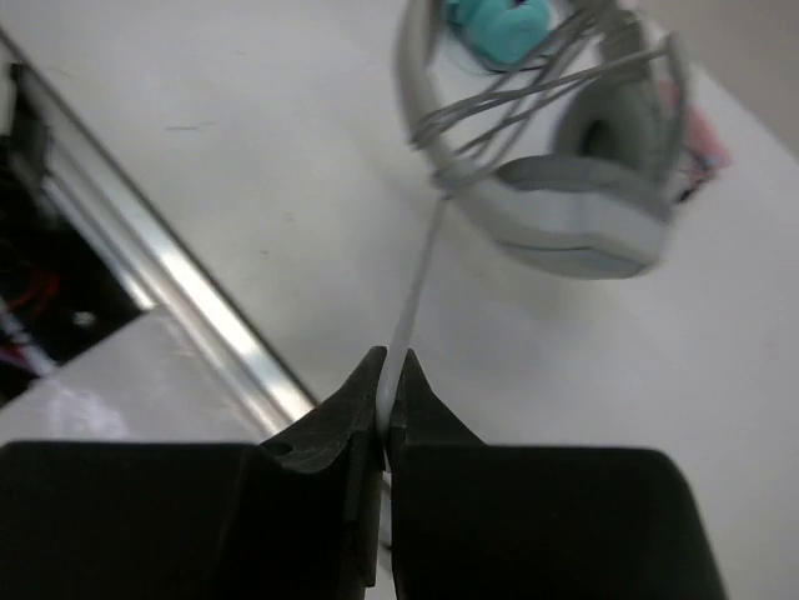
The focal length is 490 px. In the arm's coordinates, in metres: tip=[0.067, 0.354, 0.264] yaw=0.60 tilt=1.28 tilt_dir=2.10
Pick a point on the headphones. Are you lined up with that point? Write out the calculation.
Headphones: at (583, 211)
Spot straight below the gripper: (335, 445)
Gap right in the picture ≈ 0.121 m
Gap up in the picture ≈ 0.113 m
Picture right, in the arm's axes = (cos(yaw), sin(yaw)) = (cos(0.60), sin(0.60)) = (0.825, 0.565)
Picture up, in the arm's axes = (-sin(yaw), cos(yaw)) = (-0.565, 0.825)
Move = gap right × picture right + gap up × picture up = 0.121 × (0.825, 0.565) + 0.113 × (-0.565, 0.825) = (0.036, 0.162) m
Target = tip + move = (0.067, 0.354) + (0.036, 0.162) = (0.103, 0.516) m
Length of the move = √(0.036² + 0.162²) = 0.166 m
Lined up (within 0.02 m)? 0.166 ≥ 0.02, so no
